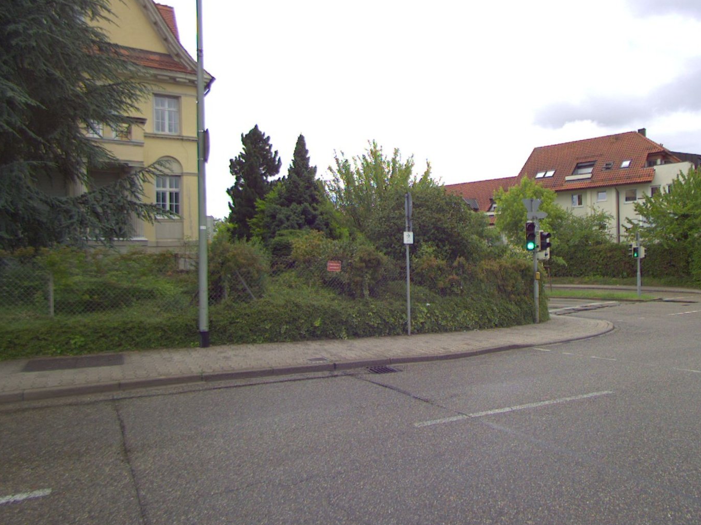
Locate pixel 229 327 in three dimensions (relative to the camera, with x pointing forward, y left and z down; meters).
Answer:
(9.50, 2.18, 1.14)

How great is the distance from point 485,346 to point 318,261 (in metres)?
4.48

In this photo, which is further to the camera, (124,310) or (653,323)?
(653,323)

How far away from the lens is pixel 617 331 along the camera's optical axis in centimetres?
1234

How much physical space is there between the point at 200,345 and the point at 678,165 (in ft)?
151

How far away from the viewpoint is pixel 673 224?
34.8 m

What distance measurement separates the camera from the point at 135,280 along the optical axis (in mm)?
10035

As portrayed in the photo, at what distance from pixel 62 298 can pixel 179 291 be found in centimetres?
239

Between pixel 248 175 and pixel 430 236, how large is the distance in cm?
1191

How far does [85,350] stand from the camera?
28.2 ft

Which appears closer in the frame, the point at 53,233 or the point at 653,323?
the point at 53,233

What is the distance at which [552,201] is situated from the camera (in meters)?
46.3

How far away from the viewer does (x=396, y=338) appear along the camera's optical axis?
411 inches

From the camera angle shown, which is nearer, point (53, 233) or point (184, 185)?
point (53, 233)

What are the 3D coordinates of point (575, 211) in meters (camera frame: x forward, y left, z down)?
(48.23, -22.25, -4.83)

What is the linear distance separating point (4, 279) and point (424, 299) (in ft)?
27.8

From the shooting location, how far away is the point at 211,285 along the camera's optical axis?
1073 centimetres

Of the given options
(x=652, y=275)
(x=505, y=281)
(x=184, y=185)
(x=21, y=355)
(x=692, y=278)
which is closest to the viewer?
(x=21, y=355)

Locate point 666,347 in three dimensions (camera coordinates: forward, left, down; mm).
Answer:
(9461, -6208, 1606)

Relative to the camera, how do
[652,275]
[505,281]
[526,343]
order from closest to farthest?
[526,343] < [505,281] < [652,275]

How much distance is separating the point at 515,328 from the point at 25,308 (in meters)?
10.1

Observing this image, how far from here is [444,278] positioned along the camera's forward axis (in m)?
13.7

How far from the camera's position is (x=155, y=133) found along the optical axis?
2177 centimetres
